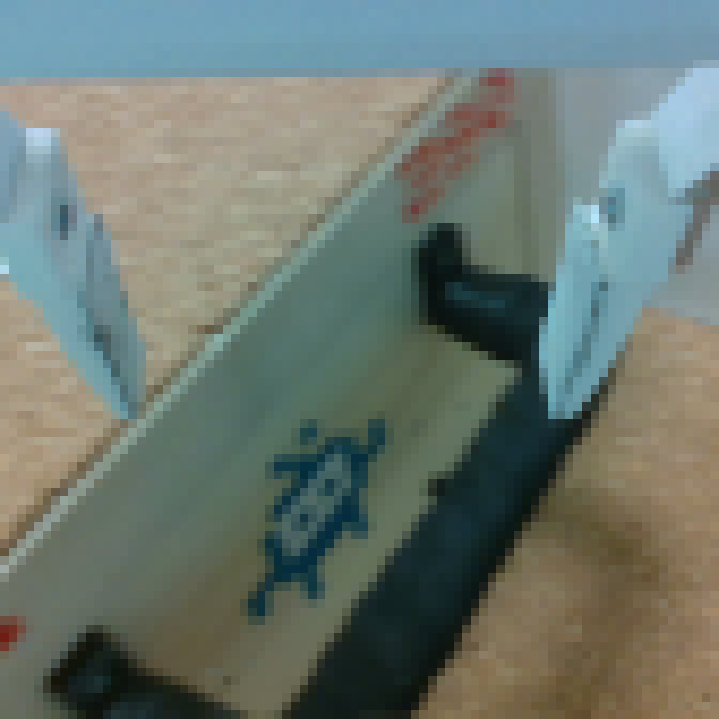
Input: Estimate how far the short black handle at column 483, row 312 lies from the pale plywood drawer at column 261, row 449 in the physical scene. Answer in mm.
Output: around 100 millimetres
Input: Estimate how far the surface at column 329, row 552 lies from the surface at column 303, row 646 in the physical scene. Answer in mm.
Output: around 39 millimetres
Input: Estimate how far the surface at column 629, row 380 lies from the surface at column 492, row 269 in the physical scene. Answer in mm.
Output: around 147 millimetres
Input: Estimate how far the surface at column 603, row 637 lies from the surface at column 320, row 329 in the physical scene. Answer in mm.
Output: around 207 millimetres
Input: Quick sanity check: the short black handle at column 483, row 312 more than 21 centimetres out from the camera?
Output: yes
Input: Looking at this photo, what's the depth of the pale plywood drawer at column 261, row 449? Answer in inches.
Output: around 11.4 inches
